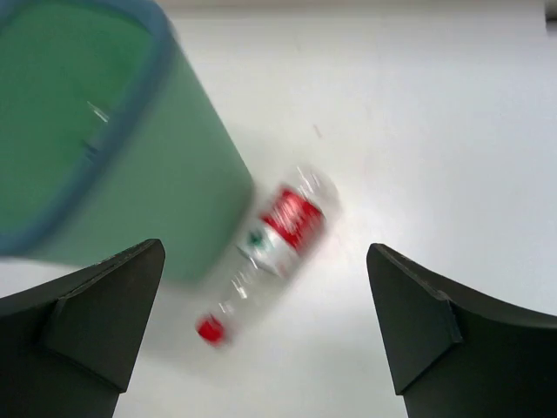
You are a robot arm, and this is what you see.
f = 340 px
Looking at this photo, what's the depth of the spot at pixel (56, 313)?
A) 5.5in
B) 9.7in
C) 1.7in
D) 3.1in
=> D
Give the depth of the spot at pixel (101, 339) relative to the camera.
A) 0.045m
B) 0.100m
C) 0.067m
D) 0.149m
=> B
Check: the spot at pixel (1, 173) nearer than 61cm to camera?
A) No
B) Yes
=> B
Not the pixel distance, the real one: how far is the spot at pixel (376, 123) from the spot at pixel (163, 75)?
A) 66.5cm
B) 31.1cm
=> B
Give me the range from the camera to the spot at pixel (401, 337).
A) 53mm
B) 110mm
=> B
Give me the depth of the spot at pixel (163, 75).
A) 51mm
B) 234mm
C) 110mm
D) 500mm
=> B
